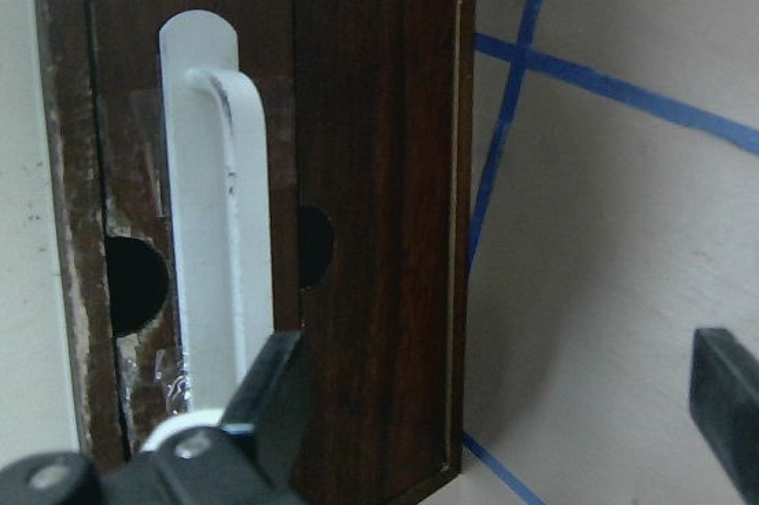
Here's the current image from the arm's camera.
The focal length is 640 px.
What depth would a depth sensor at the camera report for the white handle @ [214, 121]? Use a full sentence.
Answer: The distance from the camera to the white handle is 23.6 centimetres.
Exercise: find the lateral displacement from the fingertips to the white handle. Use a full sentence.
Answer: The left/right displacement of the white handle relative to the tool tip is 10.0 centimetres left.
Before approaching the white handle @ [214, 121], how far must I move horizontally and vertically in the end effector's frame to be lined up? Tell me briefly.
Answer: Go 10.0 centimetres left and 4.5 centimetres up.
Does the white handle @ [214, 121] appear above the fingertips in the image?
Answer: Yes.
